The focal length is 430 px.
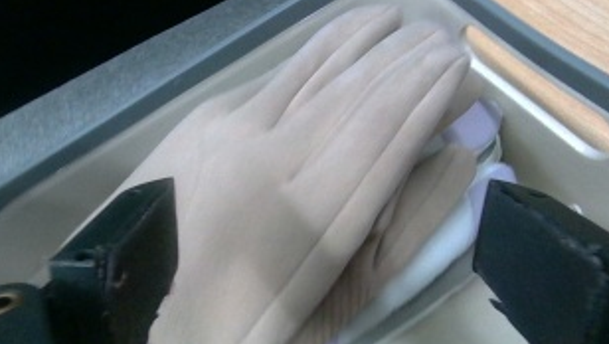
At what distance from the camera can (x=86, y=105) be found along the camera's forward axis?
1249mm

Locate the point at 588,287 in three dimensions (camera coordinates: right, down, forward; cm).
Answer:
(4.4, 1.8, 6.8)

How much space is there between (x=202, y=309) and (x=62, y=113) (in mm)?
1339

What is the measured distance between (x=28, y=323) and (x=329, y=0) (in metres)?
0.206

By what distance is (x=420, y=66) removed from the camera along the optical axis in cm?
15.3

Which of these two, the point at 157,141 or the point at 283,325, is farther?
the point at 157,141

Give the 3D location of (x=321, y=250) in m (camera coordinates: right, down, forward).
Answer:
(0.005, 0.024, 0.129)

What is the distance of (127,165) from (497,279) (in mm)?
188

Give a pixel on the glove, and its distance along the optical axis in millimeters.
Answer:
[261,196], 136 millimeters

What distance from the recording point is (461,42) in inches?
8.20

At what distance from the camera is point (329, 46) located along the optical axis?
0.550 ft

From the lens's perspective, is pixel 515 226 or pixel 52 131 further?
pixel 52 131

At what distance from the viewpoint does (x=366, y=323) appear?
156 millimetres

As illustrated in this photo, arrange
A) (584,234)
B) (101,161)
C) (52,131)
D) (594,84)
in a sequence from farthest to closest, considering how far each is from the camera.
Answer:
1. (52,131)
2. (101,161)
3. (594,84)
4. (584,234)

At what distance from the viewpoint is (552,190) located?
20.7cm

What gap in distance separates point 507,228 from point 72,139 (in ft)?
0.644

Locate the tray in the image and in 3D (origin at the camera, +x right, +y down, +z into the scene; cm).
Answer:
(548, 60), at (9.1, -4.2, 16.6)

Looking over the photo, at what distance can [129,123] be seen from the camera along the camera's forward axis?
0.211 metres

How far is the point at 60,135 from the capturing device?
3.976 ft
